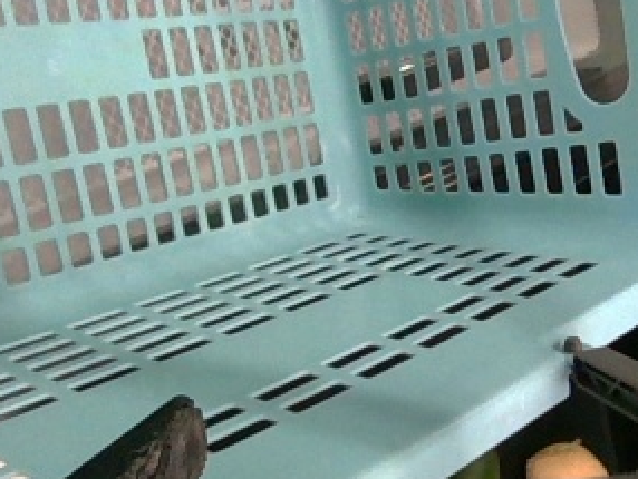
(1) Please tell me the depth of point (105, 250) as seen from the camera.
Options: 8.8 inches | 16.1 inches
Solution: 16.1 inches
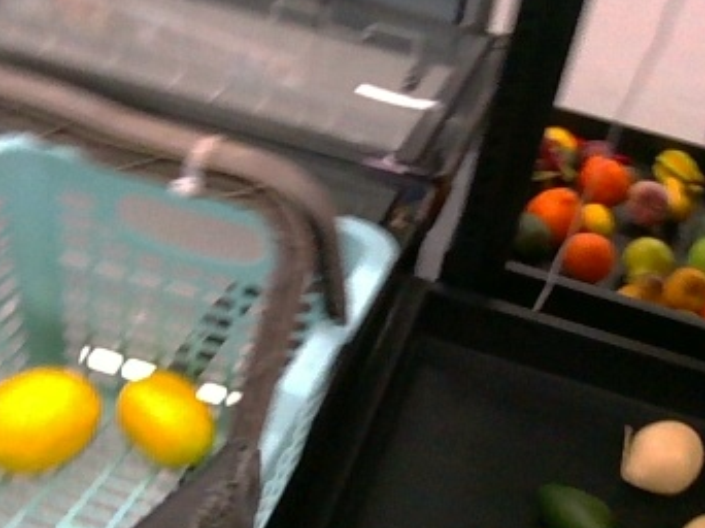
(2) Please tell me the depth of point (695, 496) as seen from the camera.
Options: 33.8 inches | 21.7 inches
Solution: 33.8 inches
